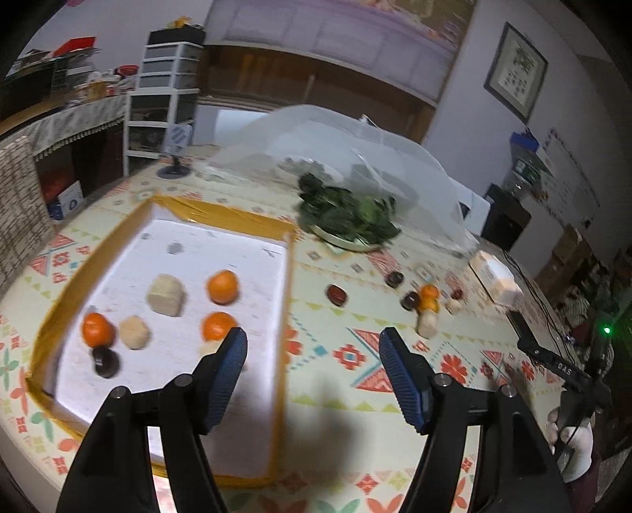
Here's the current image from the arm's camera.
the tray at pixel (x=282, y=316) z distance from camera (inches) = 9.9
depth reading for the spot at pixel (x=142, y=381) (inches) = 6.1
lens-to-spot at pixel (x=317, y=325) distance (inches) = 10.7
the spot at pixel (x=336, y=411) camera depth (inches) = 7.8
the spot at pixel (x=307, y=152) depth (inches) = 21.9
